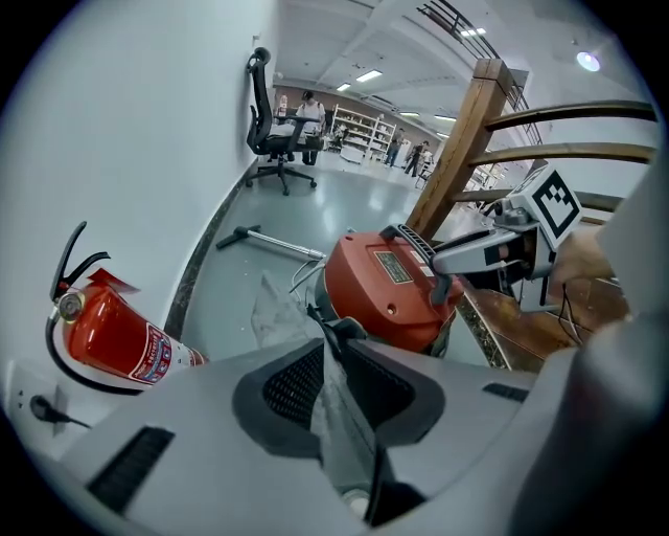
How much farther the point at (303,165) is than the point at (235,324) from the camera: 1.627 metres.
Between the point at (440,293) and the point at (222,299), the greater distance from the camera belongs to the point at (222,299).
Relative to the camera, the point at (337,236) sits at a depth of 1.022 metres.
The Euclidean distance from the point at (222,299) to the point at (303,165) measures 2.268 metres.
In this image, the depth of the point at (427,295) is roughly 0.193 metres.
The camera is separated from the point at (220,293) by 0.546 metres.
